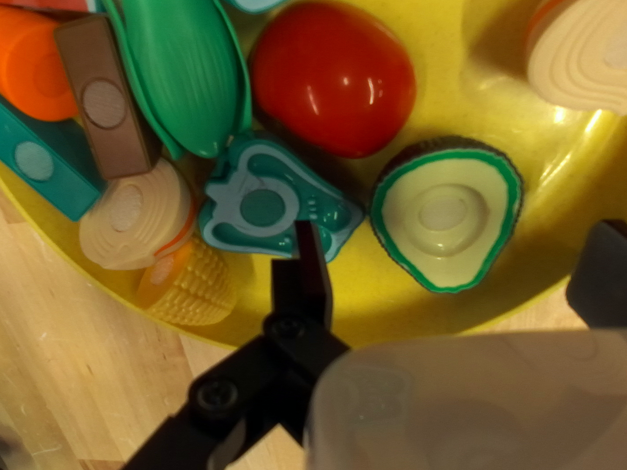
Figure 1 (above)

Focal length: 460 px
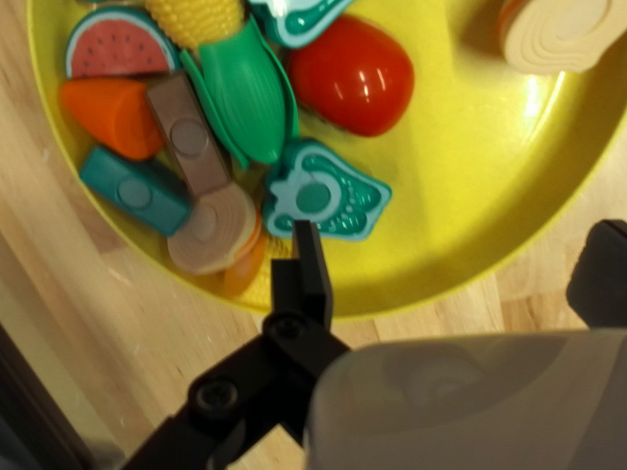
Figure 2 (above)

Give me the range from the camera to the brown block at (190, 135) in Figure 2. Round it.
About 20 cm
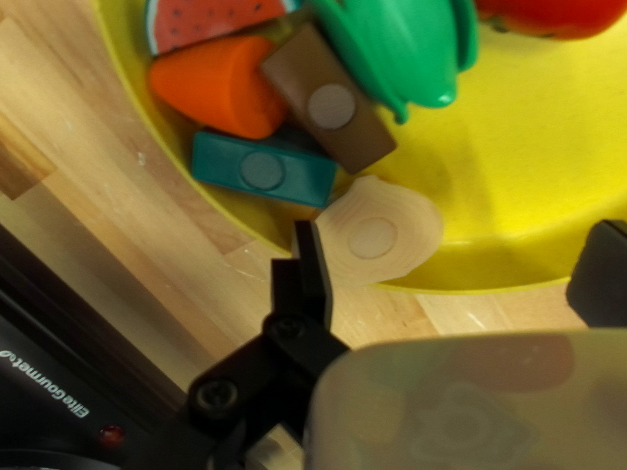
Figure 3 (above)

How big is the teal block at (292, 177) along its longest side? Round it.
About 5 cm
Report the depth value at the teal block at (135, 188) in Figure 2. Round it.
About 22 cm
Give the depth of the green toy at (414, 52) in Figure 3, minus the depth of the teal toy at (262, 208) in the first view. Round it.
-3 cm
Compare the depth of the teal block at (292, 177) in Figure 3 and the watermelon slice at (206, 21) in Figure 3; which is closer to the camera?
The watermelon slice
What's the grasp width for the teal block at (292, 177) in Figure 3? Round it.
About 2 cm
